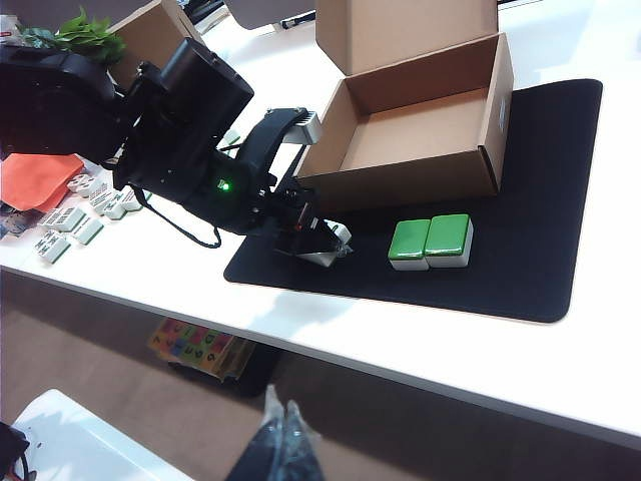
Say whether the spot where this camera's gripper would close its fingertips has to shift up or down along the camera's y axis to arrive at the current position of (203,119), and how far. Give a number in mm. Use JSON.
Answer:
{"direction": "up", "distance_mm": 122}

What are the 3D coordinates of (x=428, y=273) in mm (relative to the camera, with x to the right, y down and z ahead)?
(89, 30, 399)

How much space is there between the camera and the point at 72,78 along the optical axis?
28.5cm

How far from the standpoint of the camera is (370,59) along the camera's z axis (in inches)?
22.24

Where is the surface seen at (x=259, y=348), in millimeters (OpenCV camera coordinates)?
(-195, 321, 1342)

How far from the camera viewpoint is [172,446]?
1358mm

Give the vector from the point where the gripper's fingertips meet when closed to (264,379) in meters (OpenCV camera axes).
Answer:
(-0.175, 0.382, 1.268)

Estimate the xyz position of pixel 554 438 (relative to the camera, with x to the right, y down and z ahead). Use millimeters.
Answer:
(470, 411, 942)

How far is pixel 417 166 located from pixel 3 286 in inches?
119.32

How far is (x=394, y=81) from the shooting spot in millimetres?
560

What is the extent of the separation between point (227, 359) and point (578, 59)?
1091mm

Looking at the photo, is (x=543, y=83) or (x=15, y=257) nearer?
(x=543, y=83)

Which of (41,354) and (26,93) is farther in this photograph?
(41,354)

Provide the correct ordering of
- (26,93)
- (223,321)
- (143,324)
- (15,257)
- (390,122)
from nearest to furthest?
(26,93)
(223,321)
(390,122)
(15,257)
(143,324)

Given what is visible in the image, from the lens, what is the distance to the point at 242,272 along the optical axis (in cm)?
52.1

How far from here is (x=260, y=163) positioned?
1.268 feet

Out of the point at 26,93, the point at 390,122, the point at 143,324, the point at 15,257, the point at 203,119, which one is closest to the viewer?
the point at 26,93

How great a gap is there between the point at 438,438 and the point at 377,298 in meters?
0.79

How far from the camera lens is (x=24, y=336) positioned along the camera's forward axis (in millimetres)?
2189

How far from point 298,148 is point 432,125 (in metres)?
0.20

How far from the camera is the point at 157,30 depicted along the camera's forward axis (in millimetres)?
946

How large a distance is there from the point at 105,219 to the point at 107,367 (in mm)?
1176

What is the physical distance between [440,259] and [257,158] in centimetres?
17.7

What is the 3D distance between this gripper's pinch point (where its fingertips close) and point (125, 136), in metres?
0.27

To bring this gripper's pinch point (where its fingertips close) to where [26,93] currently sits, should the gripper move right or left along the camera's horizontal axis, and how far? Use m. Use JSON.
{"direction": "left", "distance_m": 0.174}

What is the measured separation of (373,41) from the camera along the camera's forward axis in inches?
22.12

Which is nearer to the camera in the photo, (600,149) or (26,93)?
(26,93)
